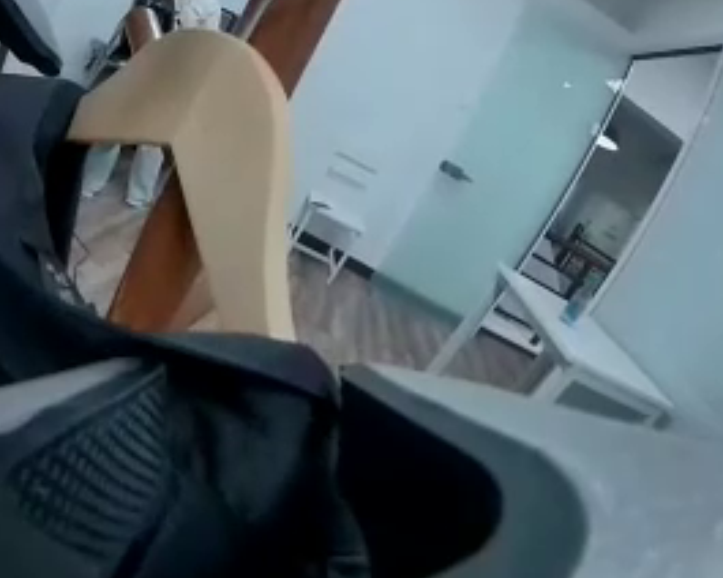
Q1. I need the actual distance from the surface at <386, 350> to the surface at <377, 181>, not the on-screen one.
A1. 116.7 centimeters

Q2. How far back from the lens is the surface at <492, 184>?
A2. 291.9 centimeters

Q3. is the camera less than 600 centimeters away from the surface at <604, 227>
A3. yes

